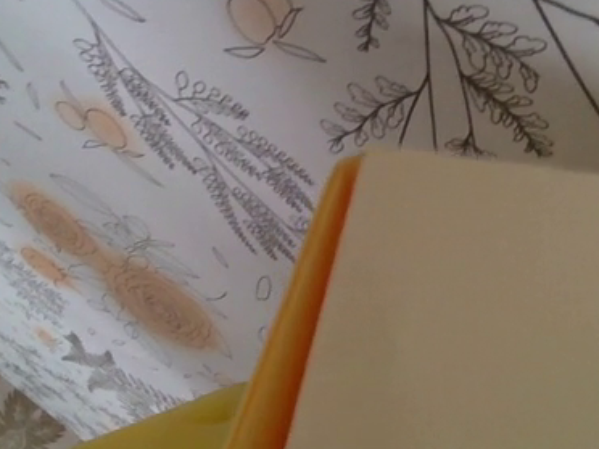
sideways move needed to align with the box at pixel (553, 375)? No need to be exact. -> Right 0.02 m
